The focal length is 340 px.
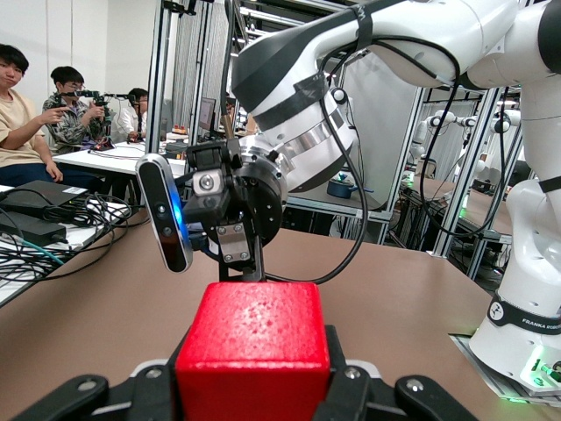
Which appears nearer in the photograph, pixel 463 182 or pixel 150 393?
pixel 150 393

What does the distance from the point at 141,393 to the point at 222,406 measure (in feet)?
0.082

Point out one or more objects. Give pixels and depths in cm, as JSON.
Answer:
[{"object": "red block", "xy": [255, 352], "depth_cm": 10.5}]

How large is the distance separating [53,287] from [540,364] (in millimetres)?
1031

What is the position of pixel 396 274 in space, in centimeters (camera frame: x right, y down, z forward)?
(39.2, 20.9, 117.2)

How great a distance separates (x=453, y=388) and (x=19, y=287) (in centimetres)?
89.7

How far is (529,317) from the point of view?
2.244 feet

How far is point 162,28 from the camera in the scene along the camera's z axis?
3.969 ft

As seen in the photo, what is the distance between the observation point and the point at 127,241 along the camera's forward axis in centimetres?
102.1

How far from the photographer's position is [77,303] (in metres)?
0.687

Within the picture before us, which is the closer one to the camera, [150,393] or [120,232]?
[150,393]

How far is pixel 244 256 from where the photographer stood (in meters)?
0.388

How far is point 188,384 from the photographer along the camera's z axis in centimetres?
10.3

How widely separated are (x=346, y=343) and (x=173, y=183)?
551mm

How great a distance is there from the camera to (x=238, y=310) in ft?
0.407

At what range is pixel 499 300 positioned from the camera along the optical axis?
73.8 centimetres

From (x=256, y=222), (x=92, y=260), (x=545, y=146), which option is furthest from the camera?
(x=92, y=260)

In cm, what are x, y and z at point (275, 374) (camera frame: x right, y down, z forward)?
(-0.2, 4.7, 10.1)
